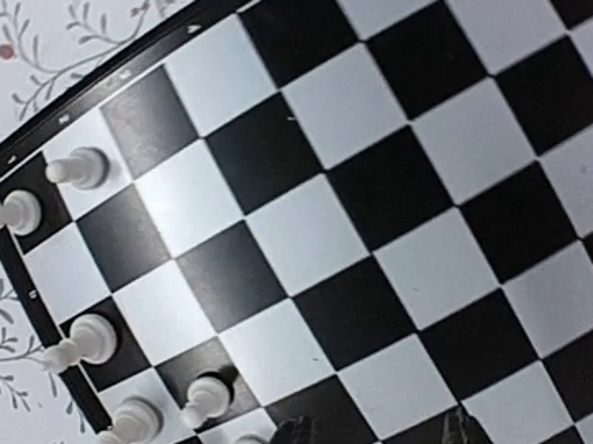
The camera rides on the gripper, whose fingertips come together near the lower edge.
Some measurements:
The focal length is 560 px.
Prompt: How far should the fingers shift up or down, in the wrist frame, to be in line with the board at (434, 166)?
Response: 0.2 in up.

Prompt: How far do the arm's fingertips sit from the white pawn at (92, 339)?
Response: 5.4 in.

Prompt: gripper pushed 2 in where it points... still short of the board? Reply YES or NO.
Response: YES.

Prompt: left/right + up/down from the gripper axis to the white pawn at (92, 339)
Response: 4.1 in left and 2.1 in down.

